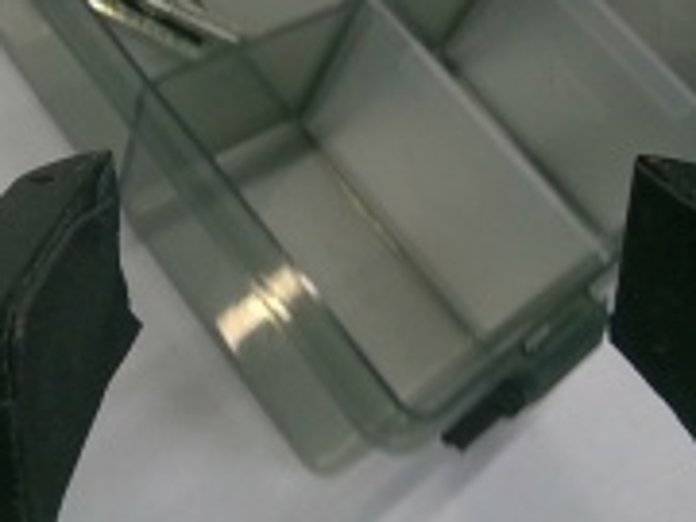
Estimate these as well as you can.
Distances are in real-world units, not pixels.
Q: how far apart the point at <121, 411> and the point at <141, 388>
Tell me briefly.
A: Around 0.5 cm.
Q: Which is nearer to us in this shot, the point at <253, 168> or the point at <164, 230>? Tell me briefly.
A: That would be the point at <164, 230>.
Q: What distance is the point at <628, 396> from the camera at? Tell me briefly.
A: The camera is 18.7 cm from the point at <628, 396>.
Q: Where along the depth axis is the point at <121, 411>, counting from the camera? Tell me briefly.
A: Looks like 14.5 cm.
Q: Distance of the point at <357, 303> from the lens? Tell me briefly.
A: Close to 17.1 cm.
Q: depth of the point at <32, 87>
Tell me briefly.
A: About 16.3 cm from the camera.
